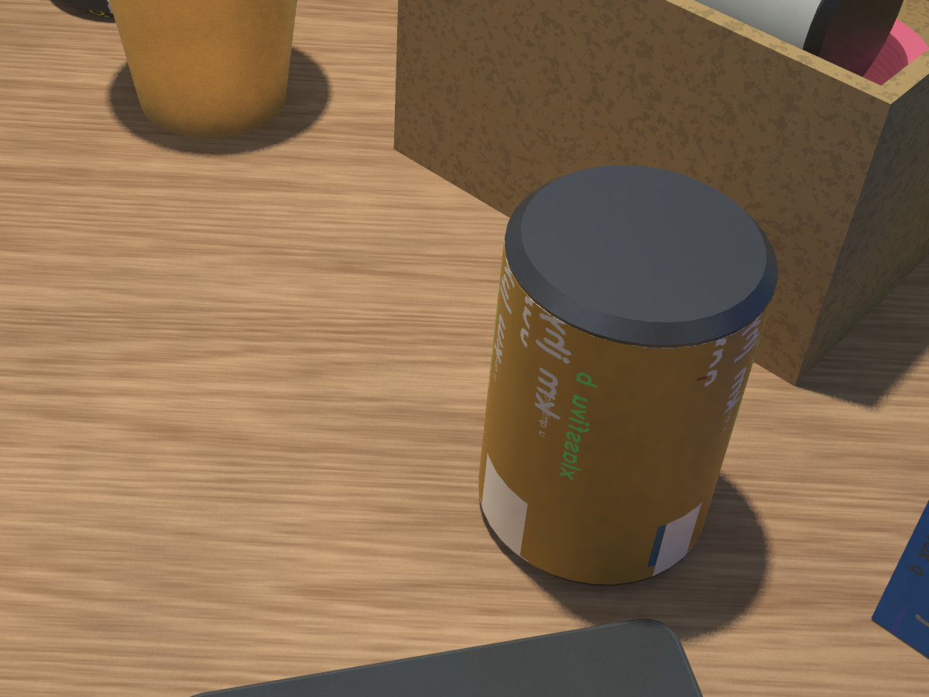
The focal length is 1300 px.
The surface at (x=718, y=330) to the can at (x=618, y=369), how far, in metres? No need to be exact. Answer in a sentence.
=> The Euclidean distance from the surface at (x=718, y=330) to the can at (x=618, y=369) measures 0.03 metres.
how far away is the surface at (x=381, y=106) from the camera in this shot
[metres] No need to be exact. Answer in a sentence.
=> From where the picture was taken, the surface at (x=381, y=106) is about 0.58 metres away.
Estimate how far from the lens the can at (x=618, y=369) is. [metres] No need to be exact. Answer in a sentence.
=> As far as I can tell, the can at (x=618, y=369) is 0.33 metres from the camera.
